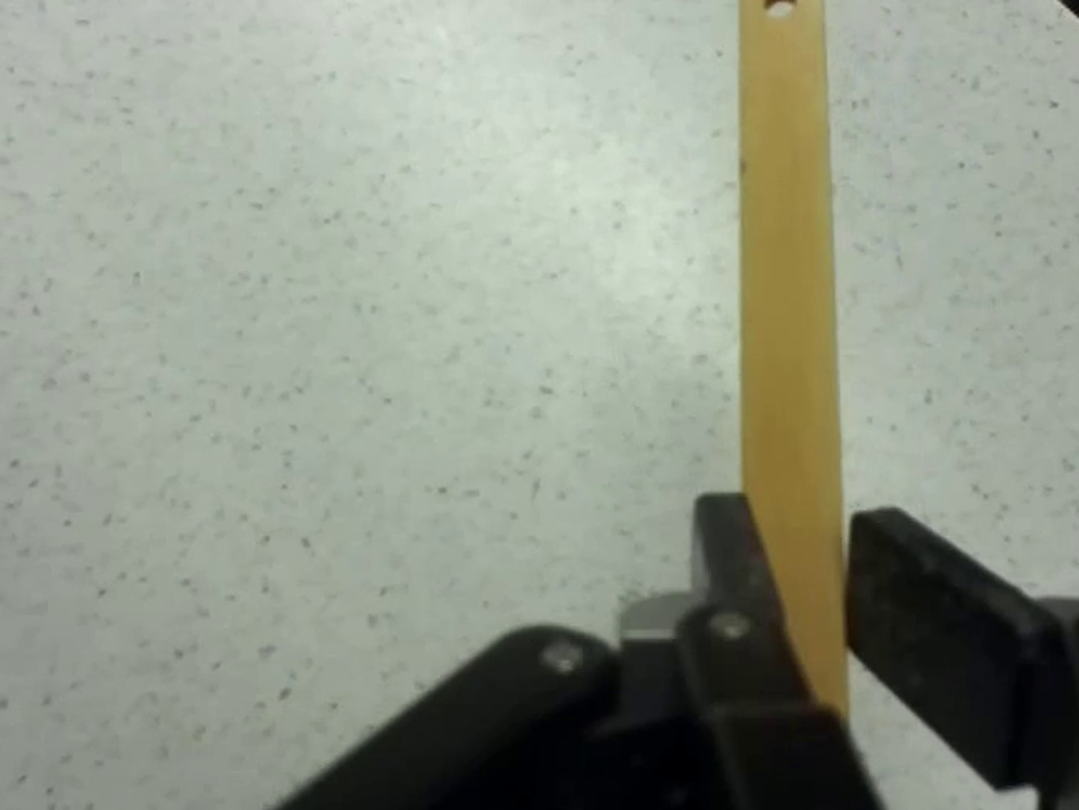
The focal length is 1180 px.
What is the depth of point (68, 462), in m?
0.260
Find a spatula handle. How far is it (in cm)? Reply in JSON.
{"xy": [789, 212], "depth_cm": 17.2}
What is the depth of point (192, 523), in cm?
25.6
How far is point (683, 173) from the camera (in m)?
0.280
